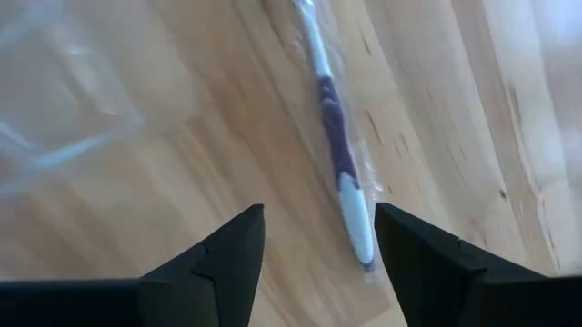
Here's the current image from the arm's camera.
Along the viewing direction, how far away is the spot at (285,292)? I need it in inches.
7.1 inches

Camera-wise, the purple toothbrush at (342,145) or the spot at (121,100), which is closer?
The spot at (121,100)

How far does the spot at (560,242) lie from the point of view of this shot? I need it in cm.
21.4 centimetres

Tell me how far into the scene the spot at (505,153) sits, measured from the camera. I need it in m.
0.185 metres

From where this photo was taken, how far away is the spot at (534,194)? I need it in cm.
19.8 centimetres

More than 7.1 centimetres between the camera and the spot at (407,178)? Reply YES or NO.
YES

